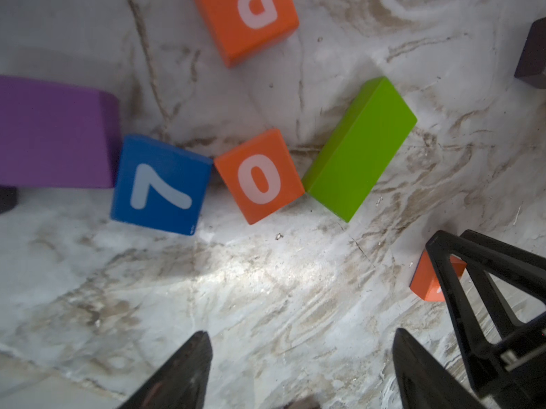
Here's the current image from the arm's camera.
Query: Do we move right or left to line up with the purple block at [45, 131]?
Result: Left.
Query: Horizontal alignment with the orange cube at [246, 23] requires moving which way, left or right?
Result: Left.
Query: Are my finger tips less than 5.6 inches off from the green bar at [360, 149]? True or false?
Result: True.
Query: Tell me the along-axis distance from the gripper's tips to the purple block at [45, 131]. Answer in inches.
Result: Roughly 0.4 inches.
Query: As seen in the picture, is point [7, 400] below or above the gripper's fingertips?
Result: Below.
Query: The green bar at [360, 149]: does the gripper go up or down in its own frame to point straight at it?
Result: Up.
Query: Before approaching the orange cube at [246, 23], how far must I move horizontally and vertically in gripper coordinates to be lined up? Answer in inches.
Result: Left: 0.8 inches, up: 4.1 inches.
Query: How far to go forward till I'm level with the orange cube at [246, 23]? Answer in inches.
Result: Roughly 1.4 inches.
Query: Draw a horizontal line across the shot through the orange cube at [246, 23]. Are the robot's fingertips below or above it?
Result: Below.
